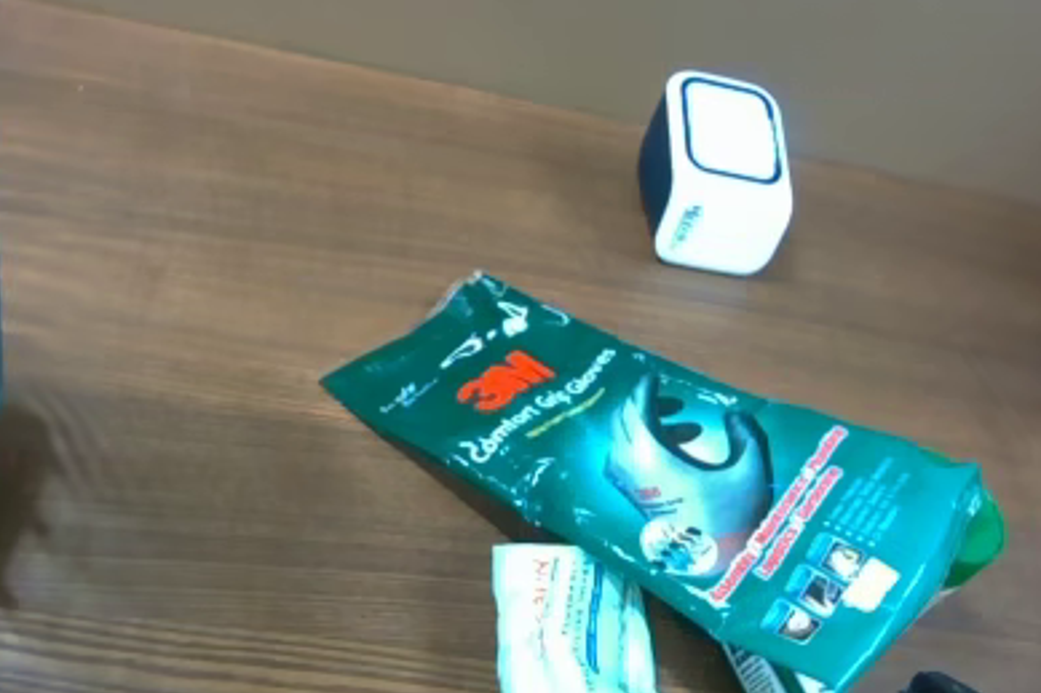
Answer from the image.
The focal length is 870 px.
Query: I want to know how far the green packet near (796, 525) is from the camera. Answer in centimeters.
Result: approx. 36.4 cm
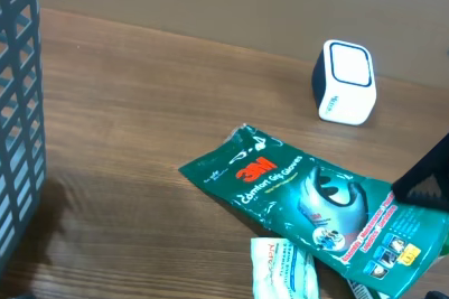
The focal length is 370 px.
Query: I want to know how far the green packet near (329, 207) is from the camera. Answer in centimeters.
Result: approx. 40.3 cm
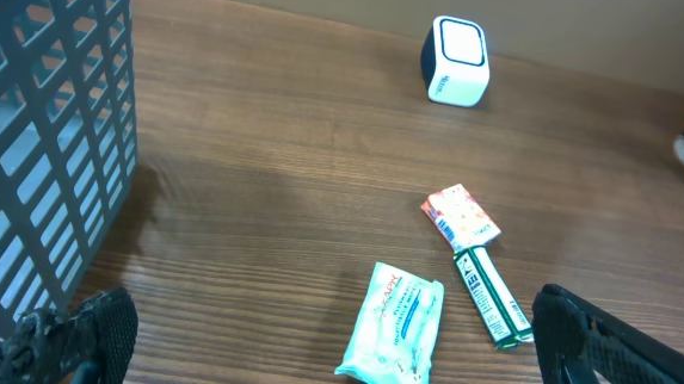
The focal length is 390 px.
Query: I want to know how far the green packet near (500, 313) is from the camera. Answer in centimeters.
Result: approx. 36.2 cm
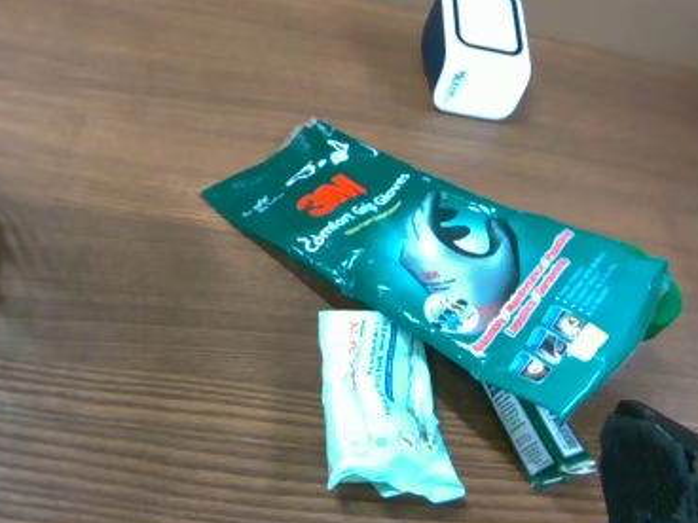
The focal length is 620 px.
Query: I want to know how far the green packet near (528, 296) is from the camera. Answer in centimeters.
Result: approx. 36.6 cm
